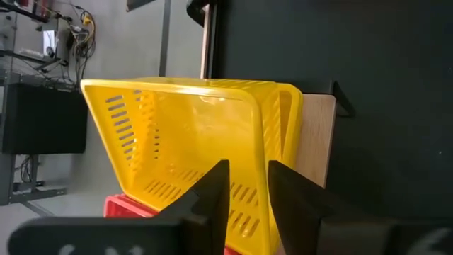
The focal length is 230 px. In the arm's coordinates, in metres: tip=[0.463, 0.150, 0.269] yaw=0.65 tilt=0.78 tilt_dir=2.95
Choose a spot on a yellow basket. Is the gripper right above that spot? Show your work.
Yellow basket: at (178, 123)
Where the gripper would land: (337, 173)
Error right in the picture ≈ -0.121 m
Error up in the picture ≈ 0.051 m
Picture right, in the arm's axes = (cos(yaw), sin(yaw)) = (cos(0.65), sin(0.65)) = (0.796, 0.605)
Picture up, in the arm's axes = (-sin(yaw), cos(yaw)) = (-0.605, 0.796)
Move = error right × picture right + error up × picture up = -0.121 × (0.796, 0.605) + 0.051 × (-0.605, 0.796) = (-0.127, -0.033) m
Goal = tip + move = (0.463, 0.150) + (-0.127, -0.033) = (0.336, 0.117) m
Length of the move = √((-0.127)² + (-0.033)²) = 0.131 m
Lined up (within 0.02 m)? 0.131 ≥ 0.02, so no
